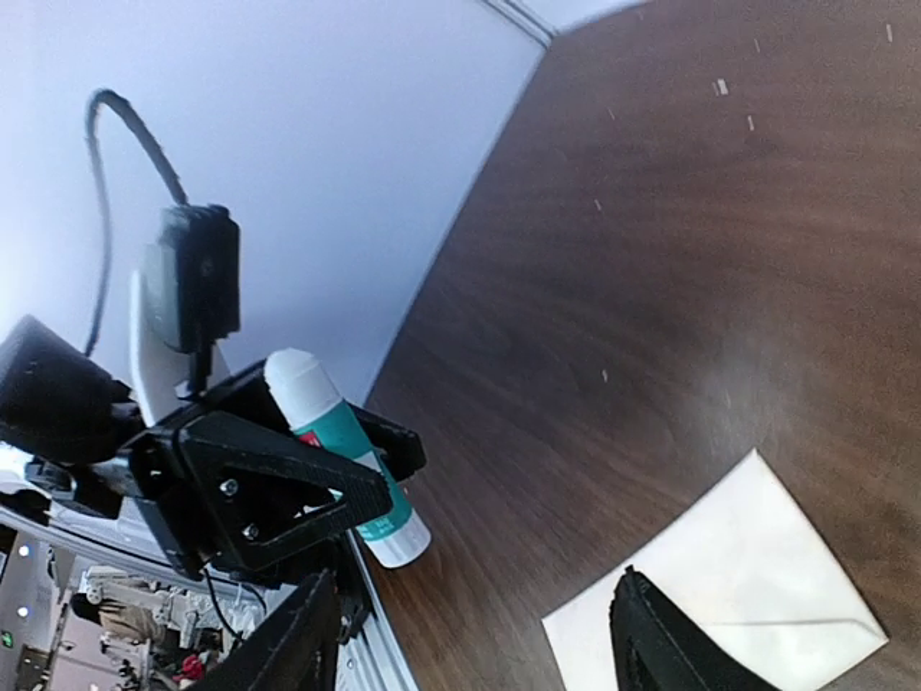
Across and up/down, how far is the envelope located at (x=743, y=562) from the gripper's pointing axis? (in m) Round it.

0.13 m right; 0.08 m down

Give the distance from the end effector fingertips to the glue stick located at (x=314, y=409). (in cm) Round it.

9 cm

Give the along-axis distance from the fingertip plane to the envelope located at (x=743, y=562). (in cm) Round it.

7 cm

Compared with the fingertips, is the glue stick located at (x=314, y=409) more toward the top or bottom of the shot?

top

